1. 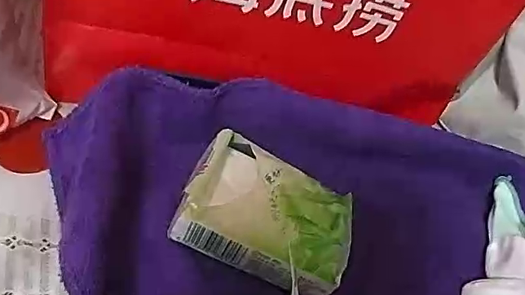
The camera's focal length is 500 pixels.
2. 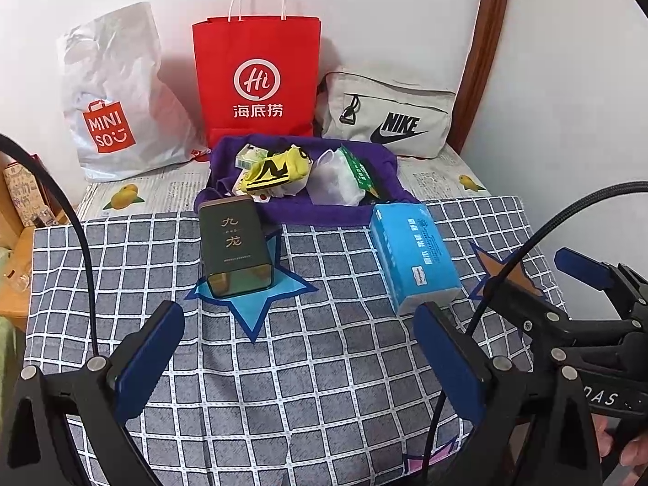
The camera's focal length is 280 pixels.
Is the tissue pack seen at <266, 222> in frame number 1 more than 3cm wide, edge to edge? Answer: yes
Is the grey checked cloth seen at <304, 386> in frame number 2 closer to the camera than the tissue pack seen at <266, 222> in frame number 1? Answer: no
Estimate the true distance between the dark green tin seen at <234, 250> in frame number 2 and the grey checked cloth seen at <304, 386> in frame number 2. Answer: about 17.8cm
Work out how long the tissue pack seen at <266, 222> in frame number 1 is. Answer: about 7.8cm
